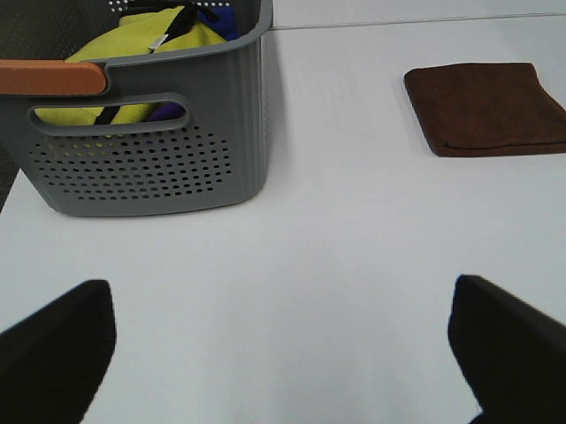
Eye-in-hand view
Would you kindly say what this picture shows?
It shows a grey basket of colourful fabric and a folded dark brown cloth on a white surface, with black gripper fingers at the lower edges.
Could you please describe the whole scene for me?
A grey plastic basket with an orange-brown handle grip stands on a white surface at the upper left, holding yellow, black and blue-purple fabric. A dark brown folded cloth lies flat on the surface at the upper right. The two black fingers of the gripper reach in from the lower left and lower right.
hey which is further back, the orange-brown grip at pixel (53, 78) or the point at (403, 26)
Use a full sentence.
In terms of distance to the camera, between the orange-brown grip at pixel (53, 78) and the point at (403, 26) the larger belongs to the point at (403, 26).
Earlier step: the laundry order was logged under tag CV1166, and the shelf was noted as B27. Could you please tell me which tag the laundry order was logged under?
The laundry order was logged under tag CV1166.
